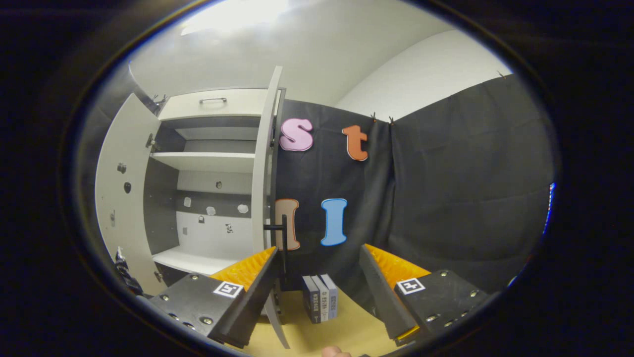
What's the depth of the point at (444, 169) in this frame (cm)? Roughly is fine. 61
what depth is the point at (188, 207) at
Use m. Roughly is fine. 0.59
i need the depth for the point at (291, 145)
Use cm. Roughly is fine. 86
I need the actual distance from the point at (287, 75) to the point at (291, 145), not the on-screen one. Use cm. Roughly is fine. 141
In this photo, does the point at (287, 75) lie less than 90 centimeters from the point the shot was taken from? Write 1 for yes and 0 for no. 0
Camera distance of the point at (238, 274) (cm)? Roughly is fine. 9
